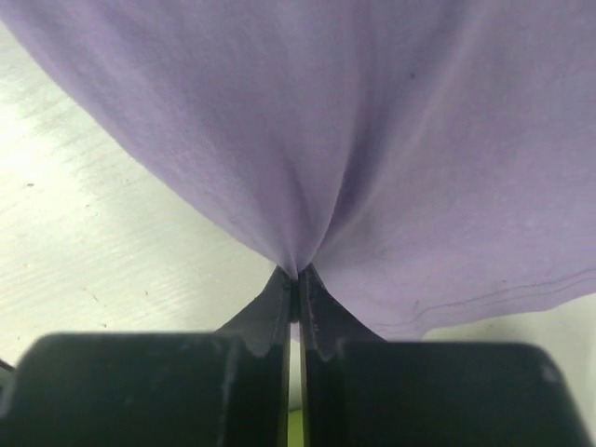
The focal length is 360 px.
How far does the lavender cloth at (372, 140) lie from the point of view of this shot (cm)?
About 13.8 centimetres
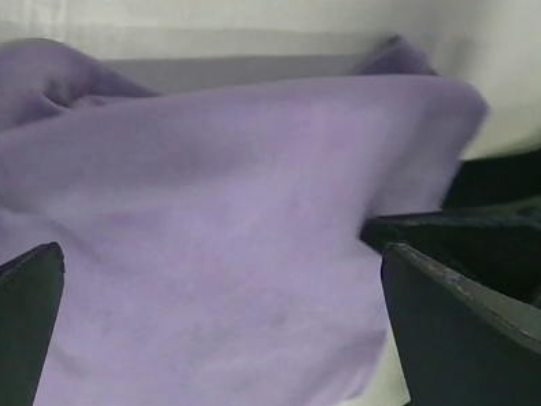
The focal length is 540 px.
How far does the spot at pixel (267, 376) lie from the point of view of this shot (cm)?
About 29.8 centimetres
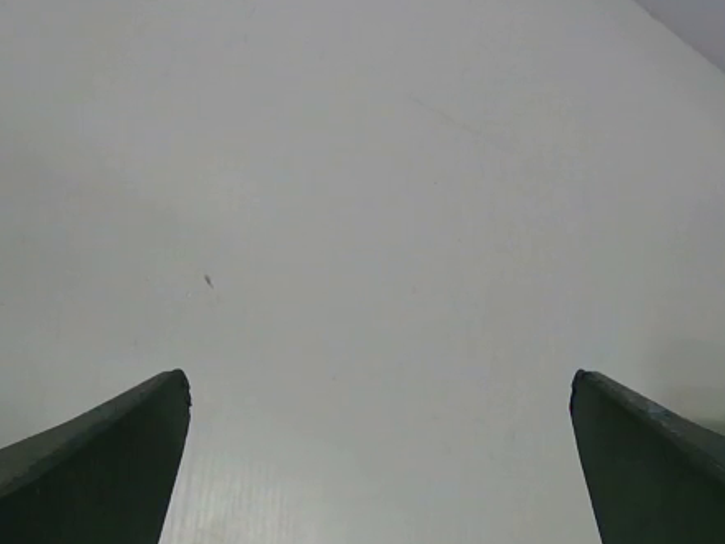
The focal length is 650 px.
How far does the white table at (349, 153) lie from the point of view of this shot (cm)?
About 41.3 centimetres
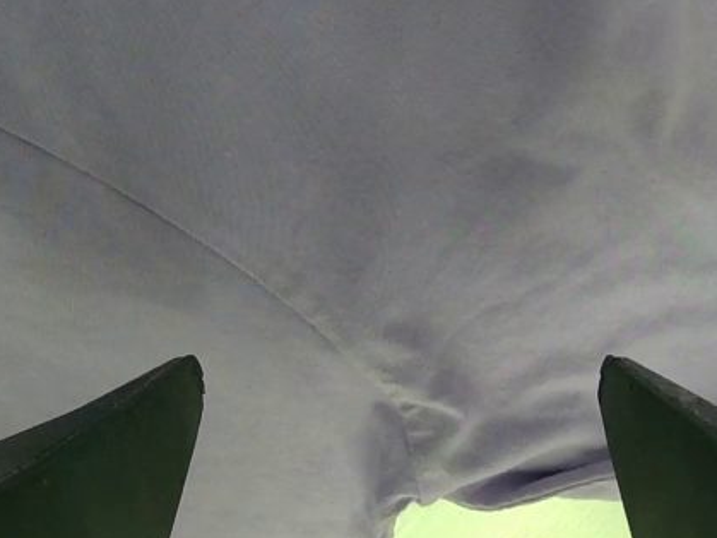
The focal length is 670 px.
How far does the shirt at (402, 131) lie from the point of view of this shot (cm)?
About 15.3 centimetres
